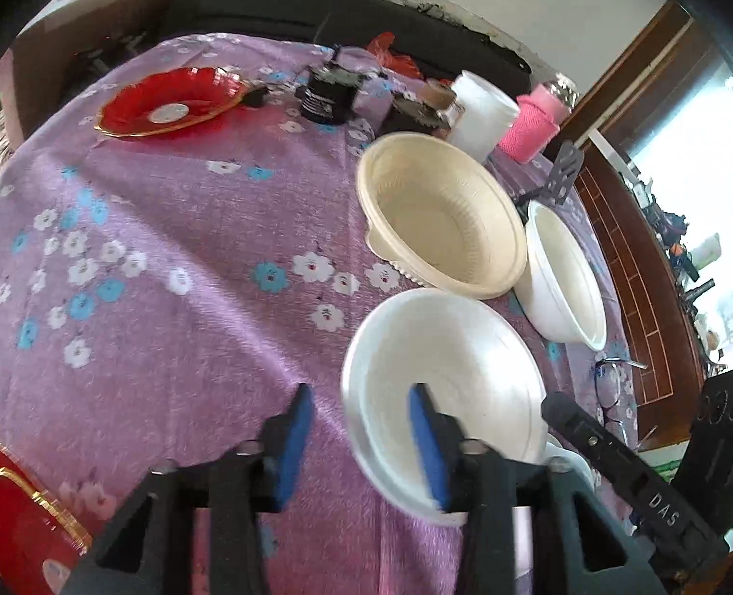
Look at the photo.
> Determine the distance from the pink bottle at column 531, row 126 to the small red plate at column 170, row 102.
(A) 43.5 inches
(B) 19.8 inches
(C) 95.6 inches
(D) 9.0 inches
B
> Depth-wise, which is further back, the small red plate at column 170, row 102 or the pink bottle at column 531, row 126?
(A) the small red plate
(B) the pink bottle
B
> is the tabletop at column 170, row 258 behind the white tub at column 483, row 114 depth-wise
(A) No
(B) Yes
A
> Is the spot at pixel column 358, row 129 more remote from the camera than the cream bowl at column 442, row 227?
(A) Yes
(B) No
A
